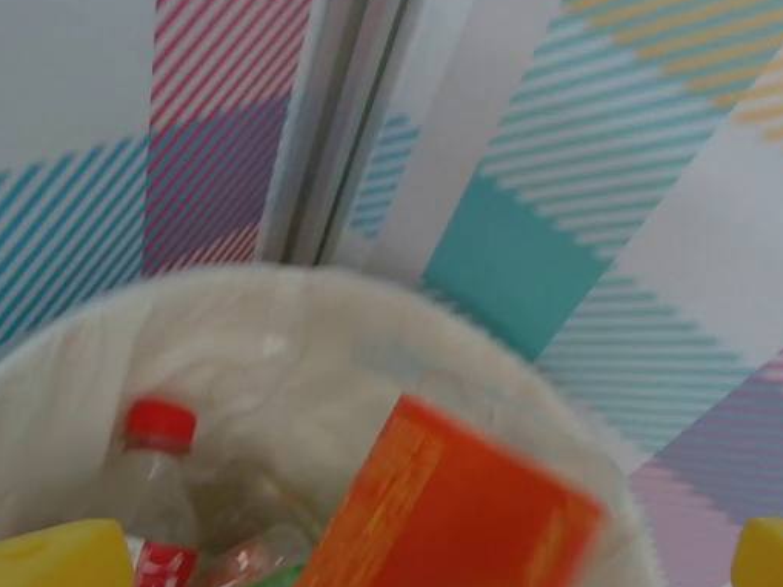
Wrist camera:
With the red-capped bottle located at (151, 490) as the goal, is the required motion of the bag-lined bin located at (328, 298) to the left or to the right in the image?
Left
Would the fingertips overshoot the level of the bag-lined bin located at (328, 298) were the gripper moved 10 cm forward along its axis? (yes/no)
No
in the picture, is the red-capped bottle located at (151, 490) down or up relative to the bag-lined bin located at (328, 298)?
Down
